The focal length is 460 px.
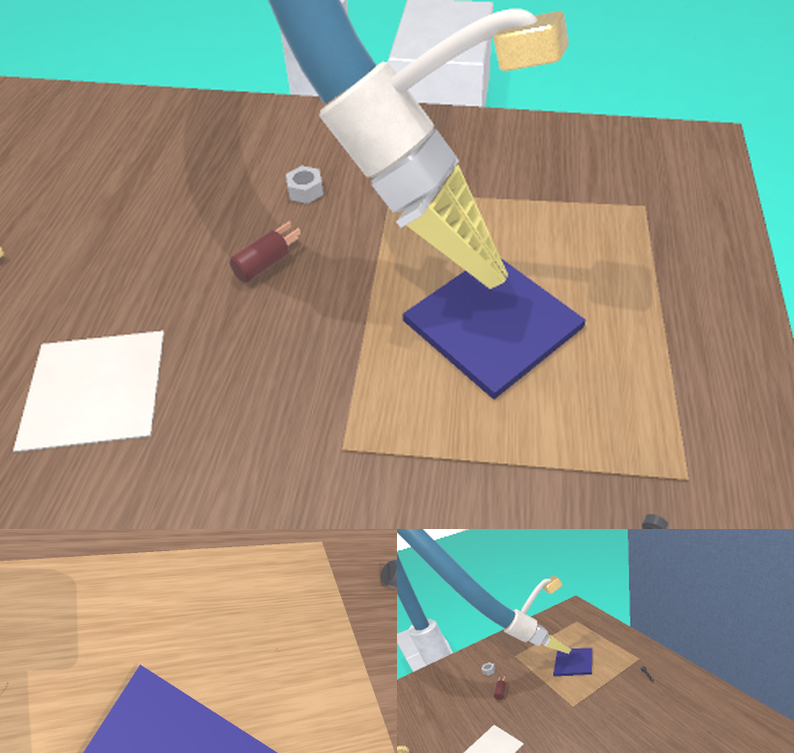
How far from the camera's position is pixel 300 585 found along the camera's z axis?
0.865ft

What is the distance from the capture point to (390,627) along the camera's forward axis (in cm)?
27.7

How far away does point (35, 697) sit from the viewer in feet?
0.642

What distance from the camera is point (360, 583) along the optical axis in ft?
0.924

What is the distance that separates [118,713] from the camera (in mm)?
195

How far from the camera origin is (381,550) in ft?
0.973

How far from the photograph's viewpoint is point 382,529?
0.304 metres

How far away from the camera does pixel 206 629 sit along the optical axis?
0.235m

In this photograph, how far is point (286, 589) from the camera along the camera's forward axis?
260 millimetres
